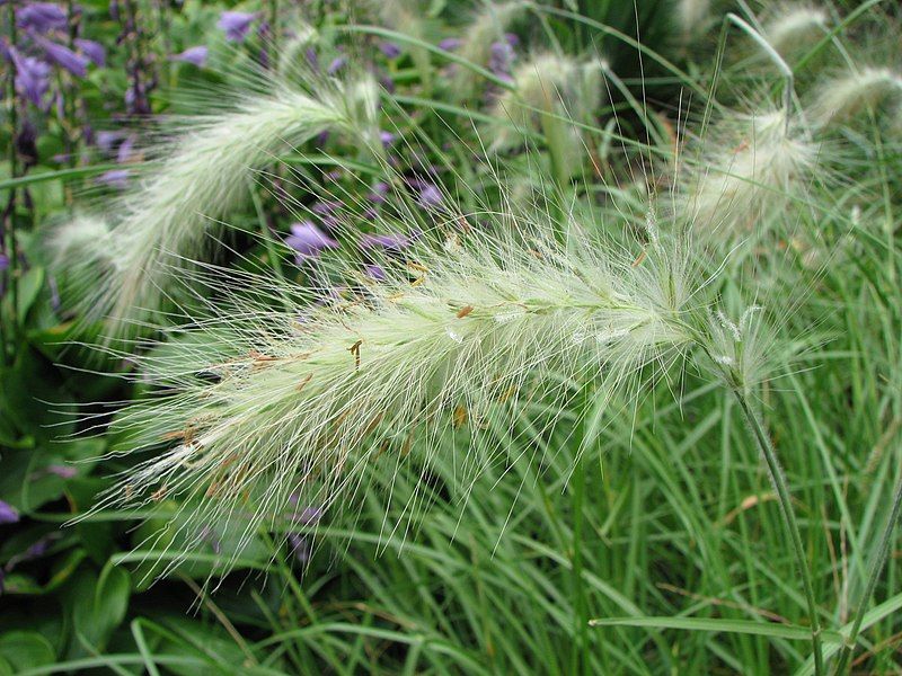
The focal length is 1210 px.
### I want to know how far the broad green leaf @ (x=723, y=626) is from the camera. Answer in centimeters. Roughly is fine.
That's 27 cm.

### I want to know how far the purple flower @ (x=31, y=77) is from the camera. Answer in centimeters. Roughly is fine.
That's 51 cm.

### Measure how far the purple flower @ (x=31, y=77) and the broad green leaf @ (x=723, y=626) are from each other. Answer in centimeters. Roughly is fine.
Close to 38 cm.

